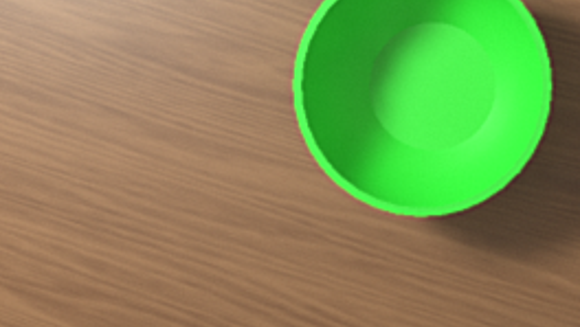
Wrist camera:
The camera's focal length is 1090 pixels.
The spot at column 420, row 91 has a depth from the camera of 42.6 cm.
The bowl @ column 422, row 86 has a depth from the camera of 42.5 cm.
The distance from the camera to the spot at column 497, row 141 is 41.1 cm.
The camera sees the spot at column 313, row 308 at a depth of 44.7 cm.
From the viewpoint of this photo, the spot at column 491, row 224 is 42.5 cm away.
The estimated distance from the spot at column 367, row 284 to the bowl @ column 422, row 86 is 8.3 cm.
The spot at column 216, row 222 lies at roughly 45.7 cm from the camera.
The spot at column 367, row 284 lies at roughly 44.0 cm from the camera.
